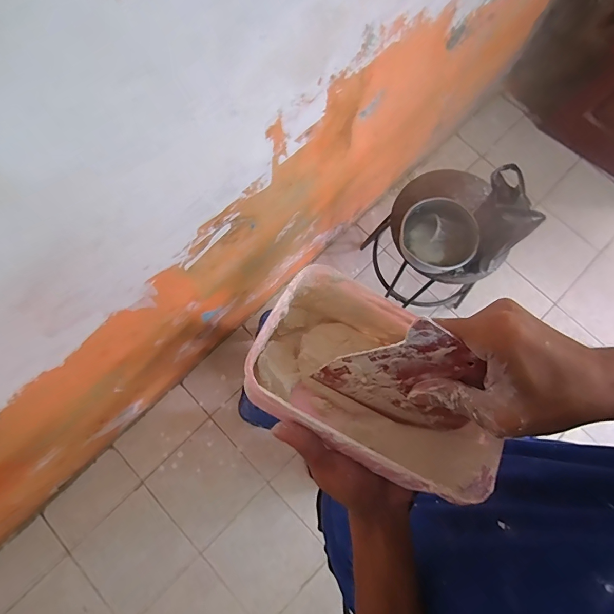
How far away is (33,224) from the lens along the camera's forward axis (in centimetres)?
41.7

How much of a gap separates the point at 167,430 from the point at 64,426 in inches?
15.88

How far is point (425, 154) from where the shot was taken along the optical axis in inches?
59.34

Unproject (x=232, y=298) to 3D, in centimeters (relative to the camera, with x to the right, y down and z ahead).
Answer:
(-21.6, -2.5, 108.4)

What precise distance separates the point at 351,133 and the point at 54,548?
154.0 cm

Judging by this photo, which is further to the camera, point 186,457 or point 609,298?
point 609,298

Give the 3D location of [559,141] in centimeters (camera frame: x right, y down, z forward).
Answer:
(108.2, -70.6, 159.0)

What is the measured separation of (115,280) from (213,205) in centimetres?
20.5

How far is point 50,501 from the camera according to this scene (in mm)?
1213

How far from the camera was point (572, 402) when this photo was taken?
20.8 cm

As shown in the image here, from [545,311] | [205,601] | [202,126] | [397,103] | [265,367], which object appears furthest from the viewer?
[545,311]

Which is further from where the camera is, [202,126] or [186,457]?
[186,457]

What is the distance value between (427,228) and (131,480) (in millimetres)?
1236

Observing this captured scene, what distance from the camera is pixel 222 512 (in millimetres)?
1245

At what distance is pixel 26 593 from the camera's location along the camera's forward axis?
1188 mm

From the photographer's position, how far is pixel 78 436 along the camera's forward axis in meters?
1.009

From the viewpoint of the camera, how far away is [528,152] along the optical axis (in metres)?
1.585

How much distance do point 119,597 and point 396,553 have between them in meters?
1.305

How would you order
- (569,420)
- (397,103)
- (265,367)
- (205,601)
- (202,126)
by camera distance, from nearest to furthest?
(569,420) → (265,367) → (202,126) → (397,103) → (205,601)

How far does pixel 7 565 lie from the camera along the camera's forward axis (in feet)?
3.871

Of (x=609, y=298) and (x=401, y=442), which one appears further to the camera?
(x=609, y=298)

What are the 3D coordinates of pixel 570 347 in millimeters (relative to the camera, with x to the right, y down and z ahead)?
(158, 24, 223)

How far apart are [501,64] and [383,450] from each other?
5.046 feet
